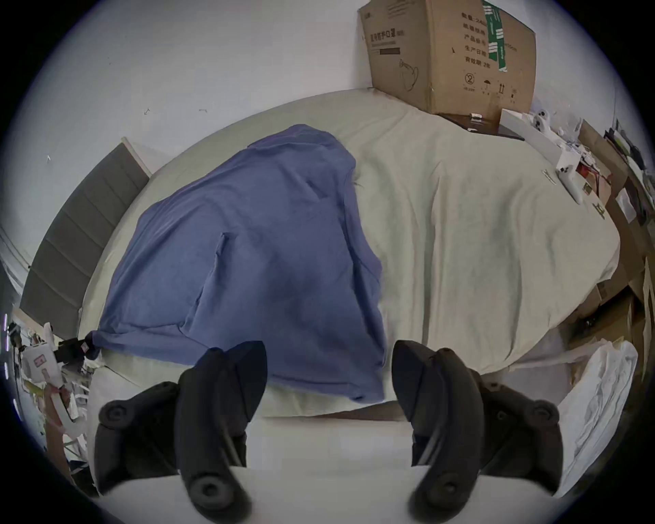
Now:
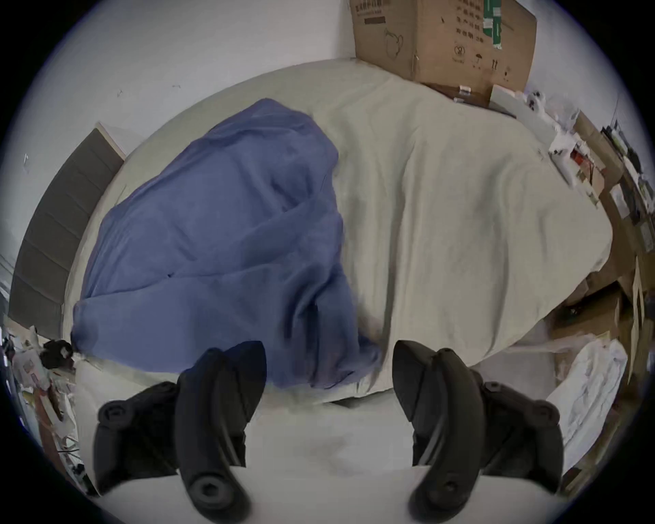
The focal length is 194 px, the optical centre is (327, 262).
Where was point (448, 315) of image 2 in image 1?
[474, 328]
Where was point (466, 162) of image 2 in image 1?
[483, 192]
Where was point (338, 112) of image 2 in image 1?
[367, 146]
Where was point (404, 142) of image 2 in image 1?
[429, 176]
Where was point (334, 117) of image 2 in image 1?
[364, 152]
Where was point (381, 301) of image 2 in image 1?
[419, 318]
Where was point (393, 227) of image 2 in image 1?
[426, 255]
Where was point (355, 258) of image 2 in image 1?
[396, 282]
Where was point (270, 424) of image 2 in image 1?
[318, 431]
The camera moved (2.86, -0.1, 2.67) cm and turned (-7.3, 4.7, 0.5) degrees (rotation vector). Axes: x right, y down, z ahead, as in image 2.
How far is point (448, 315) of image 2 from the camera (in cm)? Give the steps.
Match in image 1: (474, 328)
Lens distortion: too large to triangulate
Depth by eye ≈ 12.9 cm
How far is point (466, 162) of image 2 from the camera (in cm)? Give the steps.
Match in image 1: (483, 192)
Lens distortion: too large to triangulate
Depth by eye ≈ 19.0 cm
